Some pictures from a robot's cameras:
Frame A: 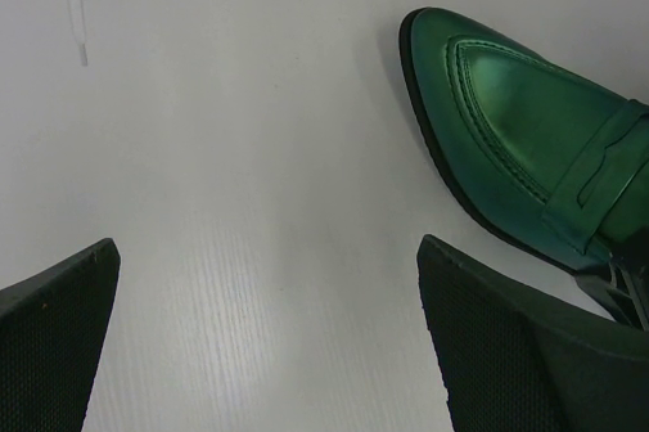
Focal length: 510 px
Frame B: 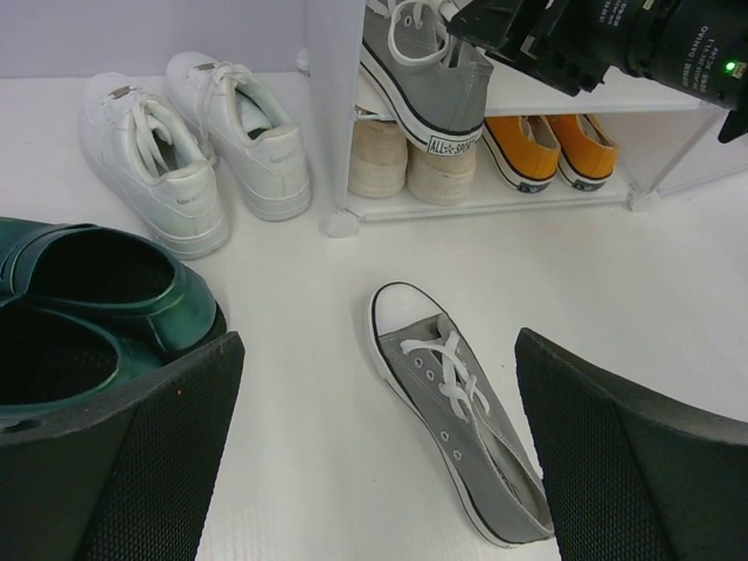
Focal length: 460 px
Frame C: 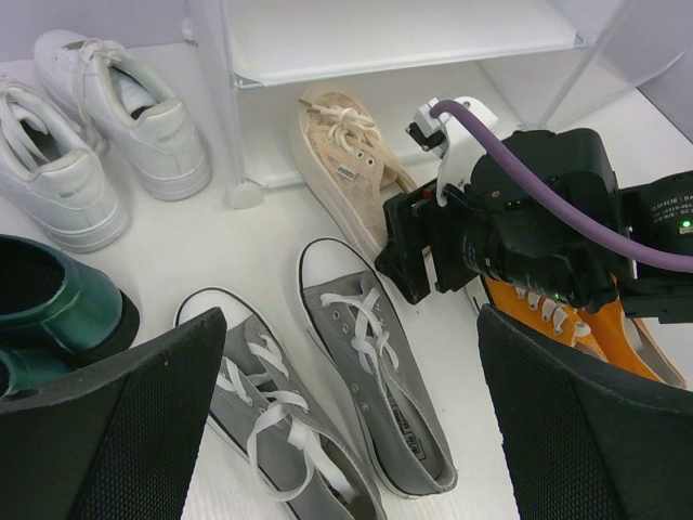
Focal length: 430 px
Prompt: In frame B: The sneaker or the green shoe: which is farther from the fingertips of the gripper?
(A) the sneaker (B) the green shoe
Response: (A) the sneaker

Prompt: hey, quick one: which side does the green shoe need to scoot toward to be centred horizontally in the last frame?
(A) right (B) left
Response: (A) right

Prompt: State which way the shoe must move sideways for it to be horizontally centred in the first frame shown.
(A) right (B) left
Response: (B) left

